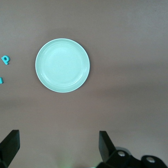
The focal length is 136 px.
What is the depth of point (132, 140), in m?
0.61
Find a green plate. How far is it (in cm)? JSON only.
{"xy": [62, 65], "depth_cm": 51.3}
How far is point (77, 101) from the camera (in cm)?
55.8
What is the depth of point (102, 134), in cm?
13.7
